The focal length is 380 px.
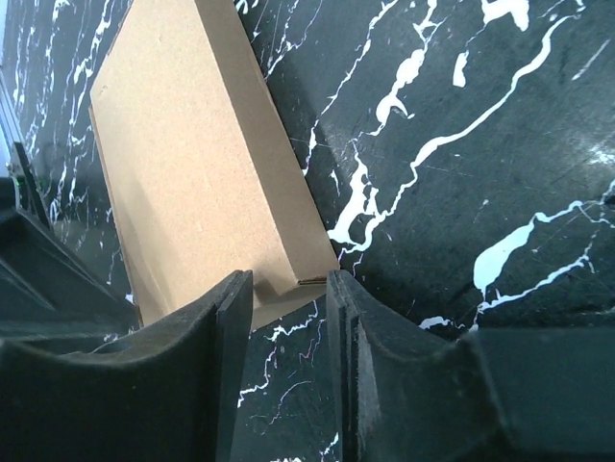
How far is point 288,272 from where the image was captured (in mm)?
147

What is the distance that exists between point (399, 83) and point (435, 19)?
0.024 m

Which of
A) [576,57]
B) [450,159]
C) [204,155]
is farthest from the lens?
[204,155]

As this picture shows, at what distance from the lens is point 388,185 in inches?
5.80

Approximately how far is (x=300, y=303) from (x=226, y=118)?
88mm

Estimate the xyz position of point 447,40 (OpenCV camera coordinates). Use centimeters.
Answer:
(4.8, -6.7, 13.0)

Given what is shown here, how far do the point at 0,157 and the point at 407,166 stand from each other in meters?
0.729

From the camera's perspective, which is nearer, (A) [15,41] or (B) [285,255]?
(B) [285,255]

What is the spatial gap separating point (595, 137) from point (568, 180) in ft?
0.043

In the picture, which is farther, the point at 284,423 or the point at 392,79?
the point at 284,423

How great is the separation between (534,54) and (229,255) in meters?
0.135

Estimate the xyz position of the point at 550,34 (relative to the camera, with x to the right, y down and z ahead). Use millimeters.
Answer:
(71, -59, 110)

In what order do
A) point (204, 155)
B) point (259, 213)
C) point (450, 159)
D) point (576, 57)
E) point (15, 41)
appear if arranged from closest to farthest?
point (576, 57) → point (450, 159) → point (259, 213) → point (204, 155) → point (15, 41)

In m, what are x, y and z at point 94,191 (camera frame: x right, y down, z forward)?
(-0.204, -0.041, 0.358)

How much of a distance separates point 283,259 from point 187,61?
115 millimetres

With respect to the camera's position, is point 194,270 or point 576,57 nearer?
point 576,57

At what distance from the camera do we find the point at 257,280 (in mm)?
159

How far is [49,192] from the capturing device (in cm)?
46.5

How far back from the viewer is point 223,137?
171 millimetres

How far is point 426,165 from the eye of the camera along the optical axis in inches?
5.39

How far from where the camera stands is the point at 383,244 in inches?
5.91

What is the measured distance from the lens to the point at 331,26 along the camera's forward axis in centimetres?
16.3

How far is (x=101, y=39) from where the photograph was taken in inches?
13.21
